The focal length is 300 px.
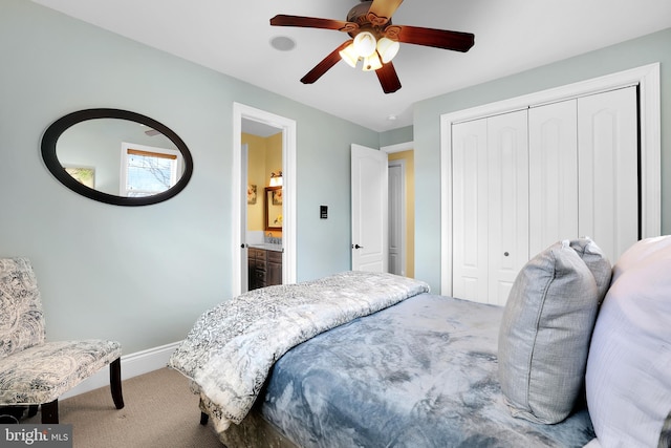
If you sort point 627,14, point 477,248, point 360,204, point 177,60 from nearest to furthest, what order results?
1. point 627,14
2. point 177,60
3. point 477,248
4. point 360,204

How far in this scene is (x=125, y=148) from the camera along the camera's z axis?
227cm

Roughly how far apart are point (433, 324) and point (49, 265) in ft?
7.93

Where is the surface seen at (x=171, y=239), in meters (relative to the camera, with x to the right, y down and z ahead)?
(-1.38, 0.13, 2.51)

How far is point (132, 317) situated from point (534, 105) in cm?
389

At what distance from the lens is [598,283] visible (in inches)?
34.5

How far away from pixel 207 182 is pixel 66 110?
1.03 metres

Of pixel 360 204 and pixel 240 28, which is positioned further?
pixel 360 204

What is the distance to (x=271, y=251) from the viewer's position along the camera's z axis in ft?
13.6

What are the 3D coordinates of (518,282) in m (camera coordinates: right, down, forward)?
(0.53, 0.17, 0.86)

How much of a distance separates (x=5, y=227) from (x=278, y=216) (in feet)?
10.8

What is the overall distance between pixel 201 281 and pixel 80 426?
1197mm

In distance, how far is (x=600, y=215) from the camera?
8.10 feet

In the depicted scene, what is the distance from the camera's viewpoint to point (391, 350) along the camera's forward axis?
1.19 meters

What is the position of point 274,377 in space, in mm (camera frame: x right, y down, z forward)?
(-240, 599, 1171)

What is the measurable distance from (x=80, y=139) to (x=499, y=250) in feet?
11.8

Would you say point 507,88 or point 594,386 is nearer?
point 594,386

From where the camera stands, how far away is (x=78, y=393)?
2.04 metres

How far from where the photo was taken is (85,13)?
2.03 metres

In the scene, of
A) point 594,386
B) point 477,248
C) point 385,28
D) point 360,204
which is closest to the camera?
point 594,386

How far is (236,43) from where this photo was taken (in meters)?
2.37

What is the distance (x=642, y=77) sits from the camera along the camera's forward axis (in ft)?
7.52

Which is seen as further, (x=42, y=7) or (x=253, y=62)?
(x=253, y=62)
